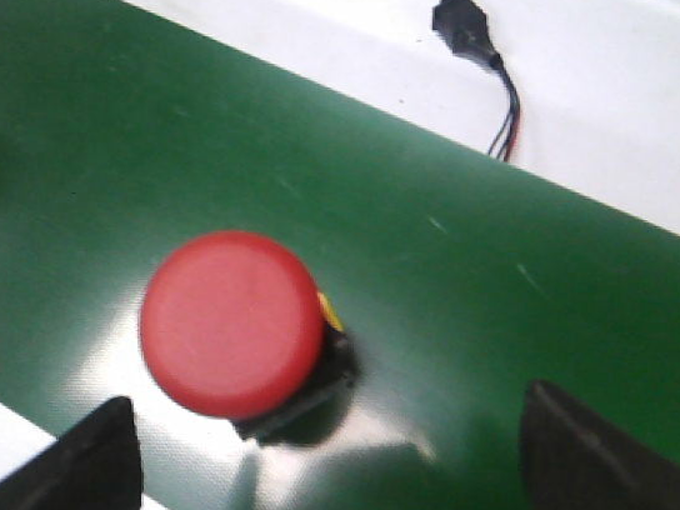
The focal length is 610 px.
If the robot picked up the red button, it would carry it to the small black connector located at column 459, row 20 by moving it to the right in the frame.
Compared with the red button, the small black connector is, in distance from the camera, farther.
Toward the red button, the small black connector must move in the image in this vertical direction: down.
